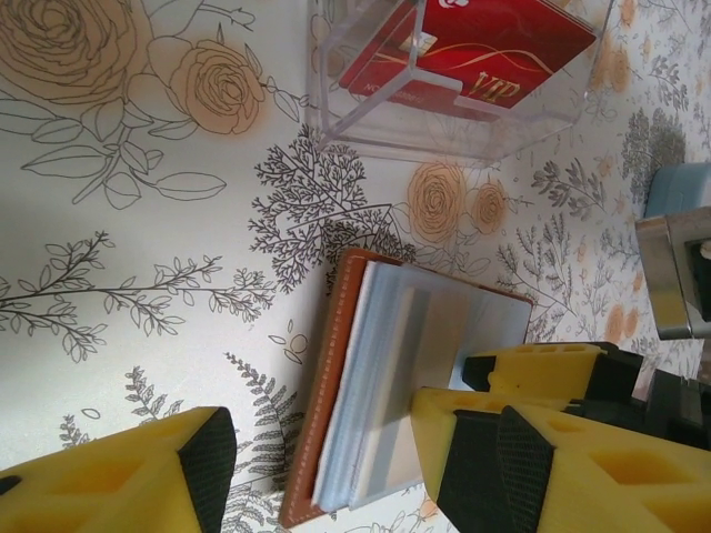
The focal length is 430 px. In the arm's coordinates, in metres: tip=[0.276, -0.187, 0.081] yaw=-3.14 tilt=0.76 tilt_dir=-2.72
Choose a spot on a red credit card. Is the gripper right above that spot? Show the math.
Red credit card: at (500, 47)
Spot straight below the gripper: (233, 346)
Error right in the picture ≈ 0.086 m
Error up in the picture ≈ 0.100 m
Picture right, in the arm's axes = (cos(yaw), sin(yaw)) = (cos(-3.14), sin(-3.14)) = (-1.000, -0.002)
Picture up, in the arm's axes = (-sin(yaw), cos(yaw)) = (0.002, -1.000)
Move = error right × picture right + error up × picture up = 0.086 × (-1.000, -0.002) + 0.100 × (0.002, -1.000) = (-0.086, -0.100) m
New position = tip + move = (0.276, -0.187) + (-0.086, -0.100) = (0.190, -0.287) m
Length of the move = √((-0.086)² + (-0.100)²) = 0.132 m
Lined up (within 0.02 m)? 0.132 ≥ 0.02, so no
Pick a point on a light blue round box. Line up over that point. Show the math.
Light blue round box: at (680, 189)
Spot straight below the gripper: (233, 346)
Error right in the picture ≈ 0.375 m
Error up in the picture ≈ 0.049 m
Picture right, in the arm's axes = (cos(yaw), sin(yaw)) = (cos(-3.14), sin(-3.14)) = (-1.000, -0.002)
Picture up, in the arm's axes = (-sin(yaw), cos(yaw)) = (0.002, -1.000)
Move = error right × picture right + error up × picture up = 0.375 × (-1.000, -0.002) + 0.049 × (0.002, -1.000) = (-0.375, -0.050) m
New position = tip + move = (0.276, -0.187) + (-0.375, -0.050) = (-0.099, -0.237) m
Length of the move = √((-0.375)² + (-0.050)²) = 0.378 m
Lined up before moving (within 0.02 m)? 0.378 ≥ 0.02, so no
